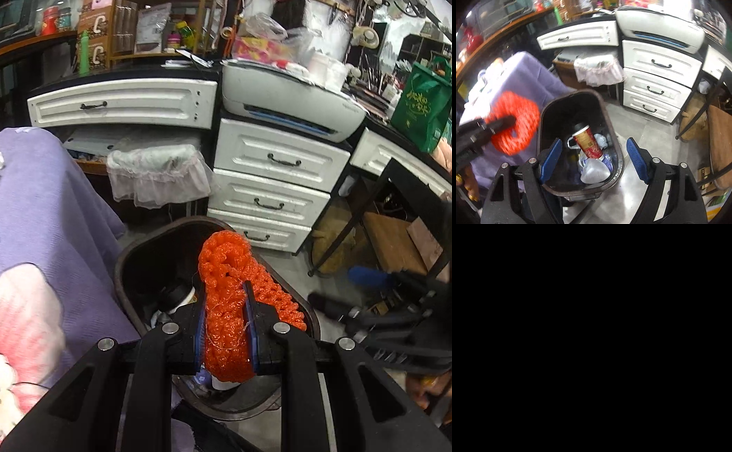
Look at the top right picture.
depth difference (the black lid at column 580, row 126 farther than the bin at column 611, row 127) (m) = 0.157
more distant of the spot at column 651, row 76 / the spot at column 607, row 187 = spot at column 651, row 76
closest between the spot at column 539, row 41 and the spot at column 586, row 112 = spot at column 586, row 112
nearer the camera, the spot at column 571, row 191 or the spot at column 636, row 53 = spot at column 571, row 191
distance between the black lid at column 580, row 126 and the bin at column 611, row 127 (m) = 0.183
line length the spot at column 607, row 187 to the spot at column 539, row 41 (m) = 1.143
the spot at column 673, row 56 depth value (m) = 0.349
